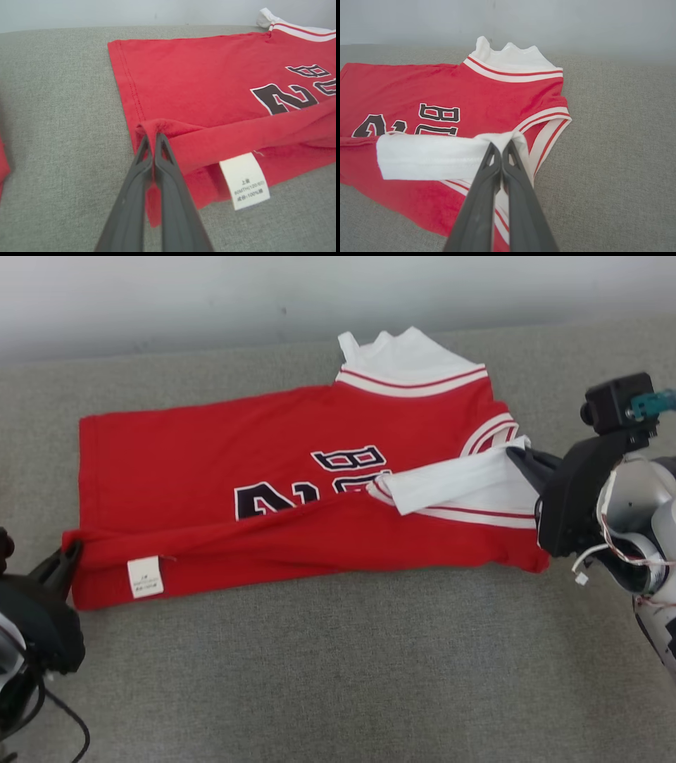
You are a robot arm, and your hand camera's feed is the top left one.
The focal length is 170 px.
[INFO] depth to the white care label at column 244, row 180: 0.11 m
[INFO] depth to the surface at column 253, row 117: 0.18 m
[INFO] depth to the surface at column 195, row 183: 0.13 m
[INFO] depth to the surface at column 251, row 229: 0.13 m
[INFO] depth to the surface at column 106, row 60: 0.19 m
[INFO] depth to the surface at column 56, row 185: 0.12 m
